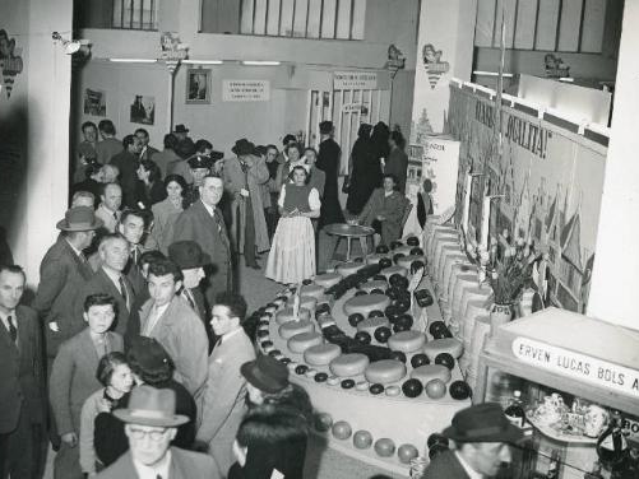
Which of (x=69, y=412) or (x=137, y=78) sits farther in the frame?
(x=137, y=78)

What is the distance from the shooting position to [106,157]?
13166 mm

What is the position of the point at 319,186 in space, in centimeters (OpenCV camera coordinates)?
(0, -69, 1138)

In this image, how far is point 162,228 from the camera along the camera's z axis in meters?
9.00

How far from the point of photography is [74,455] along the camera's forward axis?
5.36 m

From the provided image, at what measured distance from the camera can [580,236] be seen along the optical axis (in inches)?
233

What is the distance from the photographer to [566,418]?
5335 millimetres

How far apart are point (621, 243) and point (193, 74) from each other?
38.0ft

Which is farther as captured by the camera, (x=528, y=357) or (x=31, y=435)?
(x=31, y=435)

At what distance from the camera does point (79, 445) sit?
5100 mm

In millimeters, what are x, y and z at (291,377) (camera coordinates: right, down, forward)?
(-235, 1160, 7361)

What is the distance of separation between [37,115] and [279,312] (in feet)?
9.80

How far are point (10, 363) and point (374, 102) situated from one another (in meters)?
12.4

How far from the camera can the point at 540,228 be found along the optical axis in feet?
22.4

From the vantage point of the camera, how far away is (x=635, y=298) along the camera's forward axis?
4.65m

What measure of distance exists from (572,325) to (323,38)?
13.5 m

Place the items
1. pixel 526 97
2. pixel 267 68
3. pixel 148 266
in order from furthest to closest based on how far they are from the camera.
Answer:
1. pixel 267 68
2. pixel 526 97
3. pixel 148 266

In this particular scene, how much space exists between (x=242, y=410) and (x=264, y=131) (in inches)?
450

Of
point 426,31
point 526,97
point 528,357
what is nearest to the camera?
point 528,357

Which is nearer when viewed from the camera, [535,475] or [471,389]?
[535,475]

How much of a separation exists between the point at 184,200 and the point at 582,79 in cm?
1121

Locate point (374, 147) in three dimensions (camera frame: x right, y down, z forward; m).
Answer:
(0.89, -1.50, 14.23)

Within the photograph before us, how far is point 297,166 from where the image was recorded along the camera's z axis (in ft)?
33.6
